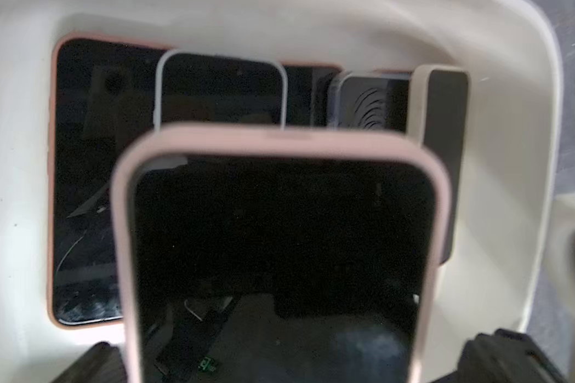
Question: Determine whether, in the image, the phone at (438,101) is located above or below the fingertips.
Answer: above

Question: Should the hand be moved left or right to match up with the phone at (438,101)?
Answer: right

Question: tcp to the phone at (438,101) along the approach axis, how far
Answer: 18.4 centimeters

